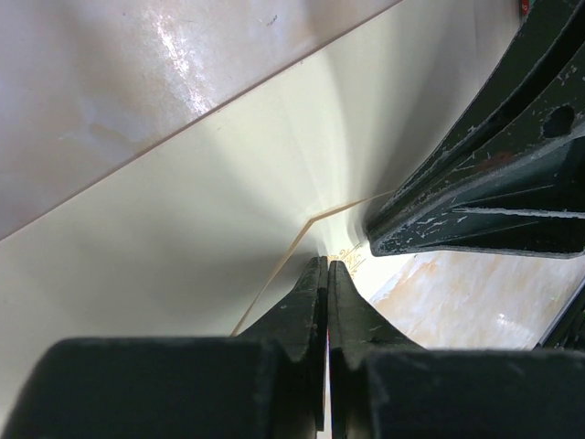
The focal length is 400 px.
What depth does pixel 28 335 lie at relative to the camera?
0.331 ft

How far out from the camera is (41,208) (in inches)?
3.69

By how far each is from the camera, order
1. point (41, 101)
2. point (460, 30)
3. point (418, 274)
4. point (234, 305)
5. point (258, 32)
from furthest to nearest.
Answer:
point (418, 274)
point (460, 30)
point (234, 305)
point (258, 32)
point (41, 101)

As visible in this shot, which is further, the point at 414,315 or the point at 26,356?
the point at 414,315

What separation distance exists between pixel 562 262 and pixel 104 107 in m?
0.41

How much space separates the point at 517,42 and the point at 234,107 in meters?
0.09

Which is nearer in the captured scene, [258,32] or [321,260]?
[258,32]

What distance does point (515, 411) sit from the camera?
28 millimetres

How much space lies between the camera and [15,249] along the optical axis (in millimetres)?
93

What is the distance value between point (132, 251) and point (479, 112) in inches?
4.48

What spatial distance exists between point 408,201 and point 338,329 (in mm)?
75

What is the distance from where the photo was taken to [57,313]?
0.10 metres

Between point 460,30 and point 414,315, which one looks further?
point 414,315

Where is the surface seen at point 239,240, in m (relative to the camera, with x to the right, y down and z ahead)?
(-0.017, 0.007, 0.128)

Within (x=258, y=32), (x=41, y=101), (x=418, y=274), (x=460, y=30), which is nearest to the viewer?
(x=41, y=101)

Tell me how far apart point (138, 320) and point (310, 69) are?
91 mm

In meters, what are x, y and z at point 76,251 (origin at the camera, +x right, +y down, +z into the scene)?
(-0.053, 0.008, 0.101)

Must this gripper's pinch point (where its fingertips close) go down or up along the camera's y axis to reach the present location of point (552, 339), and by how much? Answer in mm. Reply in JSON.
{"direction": "down", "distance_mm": 115}

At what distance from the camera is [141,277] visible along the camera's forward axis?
0.370 ft

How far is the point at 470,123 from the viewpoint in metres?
0.13

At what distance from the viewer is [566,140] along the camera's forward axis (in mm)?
100

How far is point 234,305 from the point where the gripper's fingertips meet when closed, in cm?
3.6

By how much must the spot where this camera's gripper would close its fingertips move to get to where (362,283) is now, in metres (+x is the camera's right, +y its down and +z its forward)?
(0.019, 0.009, 0.026)

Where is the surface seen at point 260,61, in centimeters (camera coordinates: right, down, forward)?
(-0.9, -4.5, 11.3)

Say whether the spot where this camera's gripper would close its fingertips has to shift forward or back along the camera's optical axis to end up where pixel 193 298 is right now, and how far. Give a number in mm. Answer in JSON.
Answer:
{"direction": "back", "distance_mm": 24}

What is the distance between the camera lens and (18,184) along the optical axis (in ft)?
0.29

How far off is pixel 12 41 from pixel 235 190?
0.06 metres
